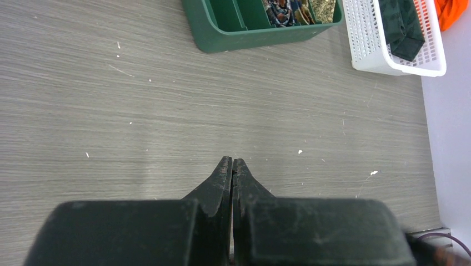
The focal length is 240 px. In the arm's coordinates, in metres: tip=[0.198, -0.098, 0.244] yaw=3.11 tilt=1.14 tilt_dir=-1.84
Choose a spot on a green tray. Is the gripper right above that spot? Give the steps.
Green tray: at (231, 26)
Going straight down, the gripper lands at: (160, 176)
Gap right in the image ~ 0.086 m
Gap up in the image ~ 0.246 m
Image right, in the arm's axes = (cos(yaw), sin(yaw)) = (cos(3.11), sin(3.11)) = (-1.000, 0.032)
Image up, in the arm's axes = (-sin(yaw), cos(yaw)) = (-0.032, -1.000)
Move = gap right * image right + gap up * image up = 0.086 * (-1.000, 0.032) + 0.246 * (-0.032, -1.000) = (-0.094, -0.243) m
New position = tip + move = (0.198, -0.098) + (-0.094, -0.243) = (0.104, -0.341) m
Distance to move = sqrt((-0.094)**2 + (-0.243)**2) = 0.261 m
Lined up (within 0.02 m)? 0.261 >= 0.02, so no
